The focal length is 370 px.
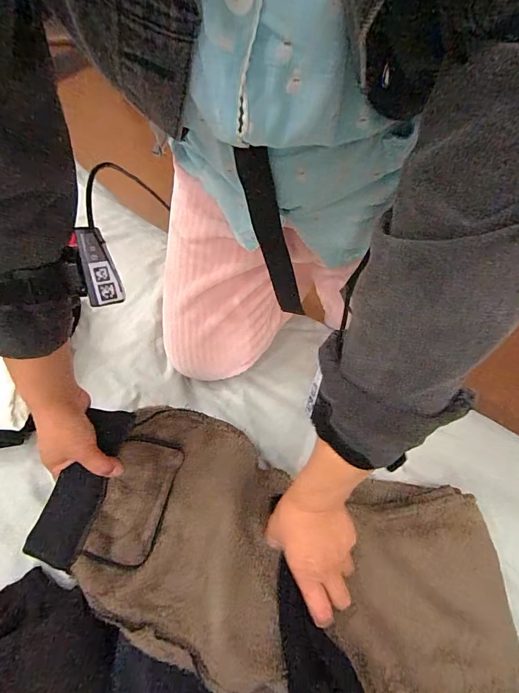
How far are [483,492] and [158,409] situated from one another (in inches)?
19.82

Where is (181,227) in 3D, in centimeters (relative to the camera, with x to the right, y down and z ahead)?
(-10.6, -16.1, 51.6)

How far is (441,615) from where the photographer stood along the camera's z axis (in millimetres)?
393

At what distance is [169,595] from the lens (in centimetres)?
39.5

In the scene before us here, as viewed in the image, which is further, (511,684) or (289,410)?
(289,410)

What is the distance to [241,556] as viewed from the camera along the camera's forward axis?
0.41 metres

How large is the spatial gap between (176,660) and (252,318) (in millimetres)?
438

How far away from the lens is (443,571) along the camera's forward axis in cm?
42.1

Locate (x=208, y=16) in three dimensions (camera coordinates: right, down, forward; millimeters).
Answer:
(-25, -163, 195)

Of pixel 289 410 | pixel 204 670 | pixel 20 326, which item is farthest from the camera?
pixel 289 410

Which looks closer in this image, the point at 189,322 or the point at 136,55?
the point at 136,55

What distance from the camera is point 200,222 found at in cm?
50.1

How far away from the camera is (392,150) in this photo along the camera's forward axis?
31.7 cm

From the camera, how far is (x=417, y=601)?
40.2 cm

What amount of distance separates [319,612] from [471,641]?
182 mm

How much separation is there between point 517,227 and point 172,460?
1.389 ft

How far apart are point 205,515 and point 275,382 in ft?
0.91

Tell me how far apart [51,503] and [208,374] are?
0.29m

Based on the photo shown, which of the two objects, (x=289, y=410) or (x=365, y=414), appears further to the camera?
(x=289, y=410)

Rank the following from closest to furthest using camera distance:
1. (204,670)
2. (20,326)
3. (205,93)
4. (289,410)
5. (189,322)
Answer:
(205,93) → (20,326) → (204,670) → (189,322) → (289,410)

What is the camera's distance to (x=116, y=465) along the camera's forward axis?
0.42 m

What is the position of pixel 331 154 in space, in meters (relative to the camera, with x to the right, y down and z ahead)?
(0.058, -0.154, 0.309)

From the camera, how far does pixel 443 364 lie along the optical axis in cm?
22.2
